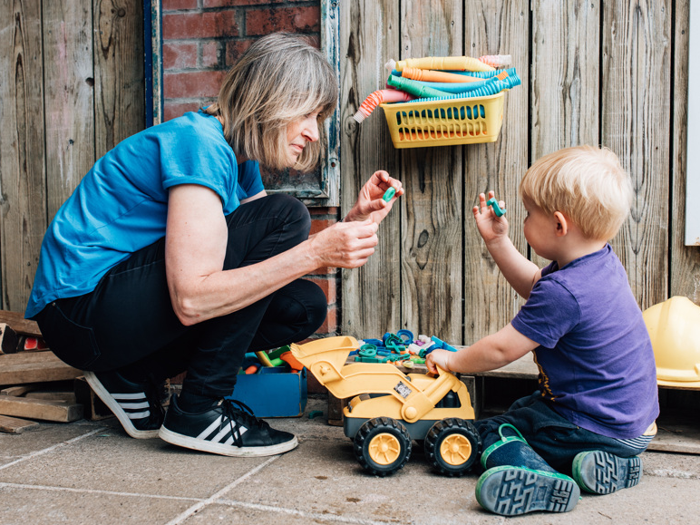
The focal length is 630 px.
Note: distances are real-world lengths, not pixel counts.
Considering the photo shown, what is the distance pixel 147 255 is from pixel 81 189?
11.9 inches

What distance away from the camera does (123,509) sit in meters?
1.38

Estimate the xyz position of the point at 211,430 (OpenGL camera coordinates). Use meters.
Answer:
(-0.39, -0.48, -1.77)

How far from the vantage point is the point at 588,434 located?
1.57 m

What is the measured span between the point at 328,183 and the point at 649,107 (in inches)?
47.7

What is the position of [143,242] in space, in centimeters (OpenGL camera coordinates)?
(-60, 6, -180)

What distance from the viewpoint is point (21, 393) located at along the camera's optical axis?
2.31 m

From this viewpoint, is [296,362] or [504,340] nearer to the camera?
[504,340]

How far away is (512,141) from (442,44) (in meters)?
0.46

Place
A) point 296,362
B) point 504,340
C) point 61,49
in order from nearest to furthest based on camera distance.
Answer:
point 504,340 < point 296,362 < point 61,49

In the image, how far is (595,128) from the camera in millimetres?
2320

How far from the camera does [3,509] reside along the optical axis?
1.38 metres

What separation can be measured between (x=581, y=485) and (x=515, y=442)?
0.59 feet

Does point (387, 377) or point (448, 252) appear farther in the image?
point (448, 252)

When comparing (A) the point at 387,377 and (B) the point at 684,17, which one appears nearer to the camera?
(A) the point at 387,377

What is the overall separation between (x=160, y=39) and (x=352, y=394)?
5.65ft

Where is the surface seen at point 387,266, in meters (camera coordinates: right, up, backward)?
(0.15, -0.01, -2.52)

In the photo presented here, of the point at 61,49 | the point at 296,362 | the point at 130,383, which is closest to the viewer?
the point at 130,383

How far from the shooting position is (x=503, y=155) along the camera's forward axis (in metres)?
2.40

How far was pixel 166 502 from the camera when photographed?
55.6 inches

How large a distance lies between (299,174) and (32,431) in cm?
131

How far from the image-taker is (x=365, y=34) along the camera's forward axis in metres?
2.47

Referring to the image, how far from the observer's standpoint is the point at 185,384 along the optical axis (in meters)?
1.79
